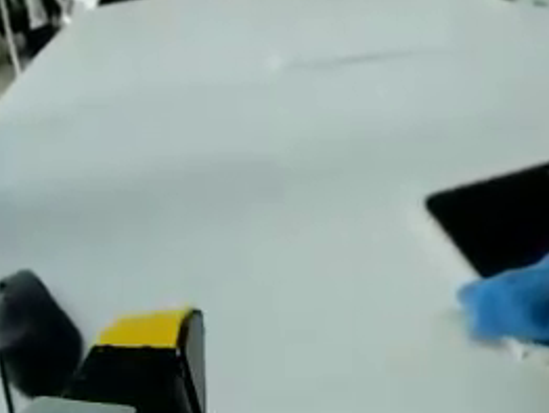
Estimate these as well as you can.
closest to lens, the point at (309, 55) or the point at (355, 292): The point at (355, 292)
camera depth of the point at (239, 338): 0.257 m
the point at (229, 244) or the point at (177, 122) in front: The point at (229, 244)
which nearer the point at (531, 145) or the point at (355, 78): The point at (531, 145)
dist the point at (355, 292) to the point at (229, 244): 0.098 m
